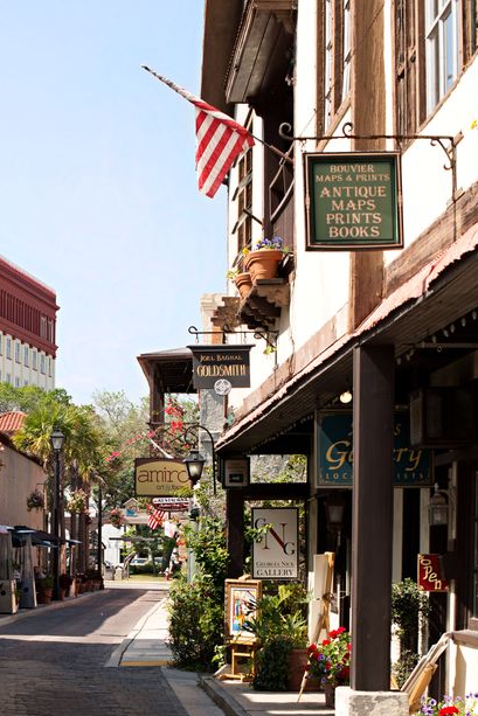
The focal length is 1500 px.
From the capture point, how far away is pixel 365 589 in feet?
33.3

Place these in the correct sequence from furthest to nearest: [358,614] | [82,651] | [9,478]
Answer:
[9,478], [82,651], [358,614]

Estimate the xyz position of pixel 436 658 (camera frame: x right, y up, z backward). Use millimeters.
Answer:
(1638, -2491, -12434)

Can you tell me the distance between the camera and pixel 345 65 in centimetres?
1372

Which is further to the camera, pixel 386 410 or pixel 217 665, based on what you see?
pixel 217 665

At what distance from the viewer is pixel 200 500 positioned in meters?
24.3

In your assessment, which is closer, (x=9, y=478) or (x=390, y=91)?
(x=390, y=91)

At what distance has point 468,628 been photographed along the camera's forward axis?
40.4 ft

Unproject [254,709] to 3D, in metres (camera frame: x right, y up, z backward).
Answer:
(0.16, -3.77, -16.03)

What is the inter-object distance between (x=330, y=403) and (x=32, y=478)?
5491 cm

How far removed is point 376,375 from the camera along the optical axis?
10.3 meters

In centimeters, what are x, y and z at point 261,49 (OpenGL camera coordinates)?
(28, 387, -1891)

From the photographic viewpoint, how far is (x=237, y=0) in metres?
24.5

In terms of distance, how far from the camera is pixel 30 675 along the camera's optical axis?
71.5 feet

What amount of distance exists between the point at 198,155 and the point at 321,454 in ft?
11.8

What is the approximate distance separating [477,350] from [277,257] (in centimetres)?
601

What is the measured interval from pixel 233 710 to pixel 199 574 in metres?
6.33

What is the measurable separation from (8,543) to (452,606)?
1290 inches

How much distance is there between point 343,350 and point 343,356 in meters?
0.17

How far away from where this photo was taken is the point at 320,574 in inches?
678

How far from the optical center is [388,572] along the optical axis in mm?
10169

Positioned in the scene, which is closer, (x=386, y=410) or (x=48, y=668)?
(x=386, y=410)

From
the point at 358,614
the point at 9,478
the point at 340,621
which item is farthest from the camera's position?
the point at 9,478
